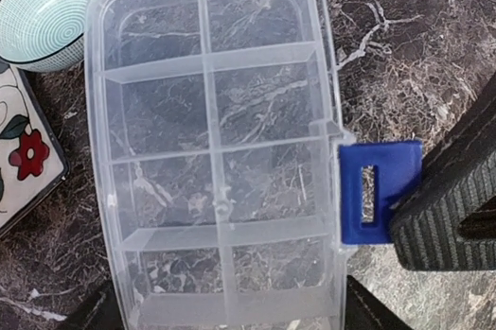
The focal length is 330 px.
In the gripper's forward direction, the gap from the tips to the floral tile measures 12.3 centimetres.
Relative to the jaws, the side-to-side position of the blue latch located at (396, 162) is 3.5 centimetres to the right.
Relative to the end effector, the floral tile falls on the left.
